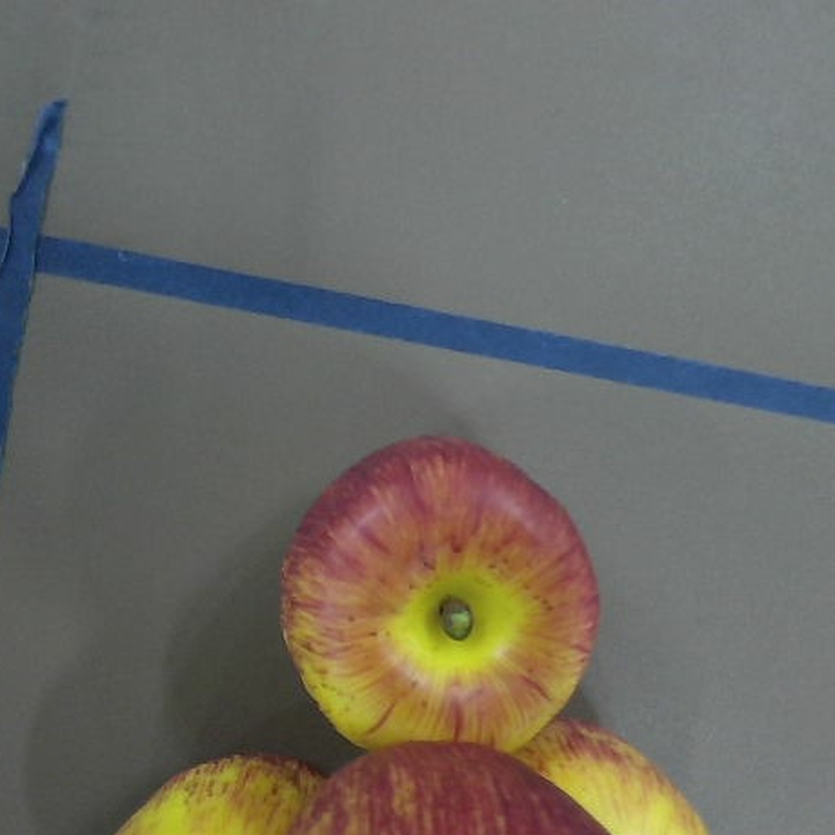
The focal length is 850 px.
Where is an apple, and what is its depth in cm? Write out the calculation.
Pixel: (441, 604)
Edge pixels: (282, 593), (597, 593)
Size in pixels = 597 − 282 = 315 px
Actual size ≈ 6.1 cm
Distance from the camera = focal length × actual size / size in pixels = 850 × 6.1 / 315 = 16.5 cm
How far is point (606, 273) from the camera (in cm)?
22.0
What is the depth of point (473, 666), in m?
0.161
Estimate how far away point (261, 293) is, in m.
0.210
